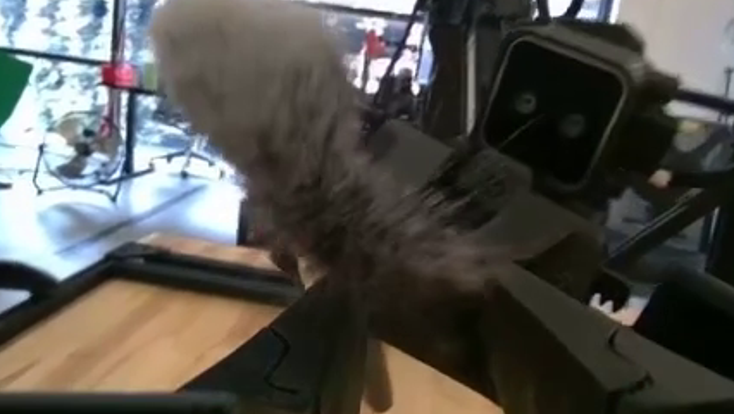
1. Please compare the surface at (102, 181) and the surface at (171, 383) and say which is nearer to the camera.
surface at (171, 383)
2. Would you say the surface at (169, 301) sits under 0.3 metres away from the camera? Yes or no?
no
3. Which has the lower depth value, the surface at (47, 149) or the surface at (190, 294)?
surface at (190, 294)
